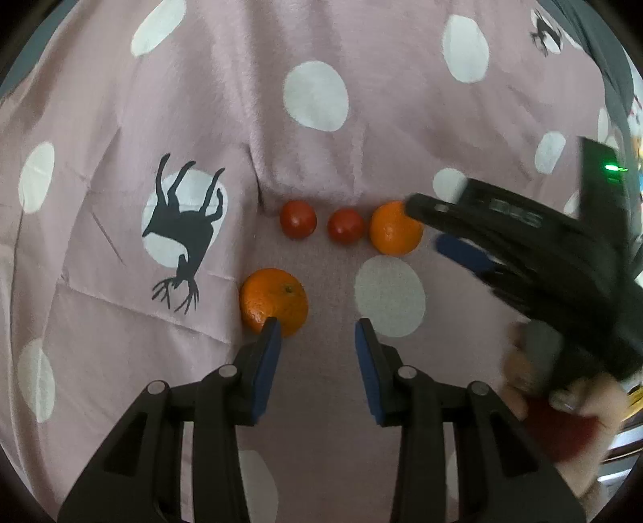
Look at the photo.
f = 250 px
Work out how far the pink spotted cloth at (322,161) is from the camera's viewpoint. If something is missing from the image, reply NOT_FOUND.
Answer: 0.179m
What's the depth to the surface at (390,119)?
Answer: 0.212m
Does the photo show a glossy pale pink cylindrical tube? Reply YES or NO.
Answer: NO
Please report the distance between the lens and the orange at (395,228). If something is missing from the image, reply NOT_FOUND.
Answer: 0.179m
